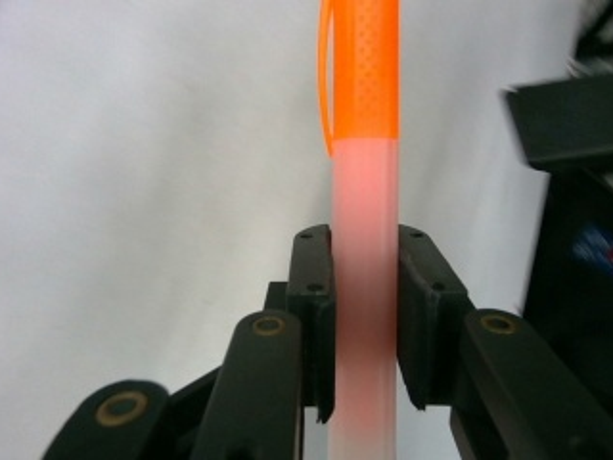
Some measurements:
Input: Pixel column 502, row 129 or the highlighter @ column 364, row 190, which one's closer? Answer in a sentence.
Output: Between the highlighter @ column 364, row 190 and pixel column 502, row 129, the one closer to the camera is the highlighter @ column 364, row 190.
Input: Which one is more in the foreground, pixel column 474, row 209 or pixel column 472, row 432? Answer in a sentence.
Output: For pixel column 474, row 209 versus pixel column 472, row 432, closer to the camera is pixel column 472, row 432.
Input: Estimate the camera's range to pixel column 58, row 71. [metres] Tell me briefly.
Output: Pixel column 58, row 71 sits 0.174 m from the camera.
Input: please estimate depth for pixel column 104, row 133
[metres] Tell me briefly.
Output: Pixel column 104, row 133 is at a depth of 0.173 m.
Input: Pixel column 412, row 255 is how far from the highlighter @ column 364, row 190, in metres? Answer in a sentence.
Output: The actual distance between the highlighter @ column 364, row 190 and pixel column 412, row 255 is close to 0.017 m.
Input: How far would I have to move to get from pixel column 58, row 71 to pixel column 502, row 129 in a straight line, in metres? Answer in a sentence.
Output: The distance of pixel column 58, row 71 from pixel column 502, row 129 is about 0.218 m.
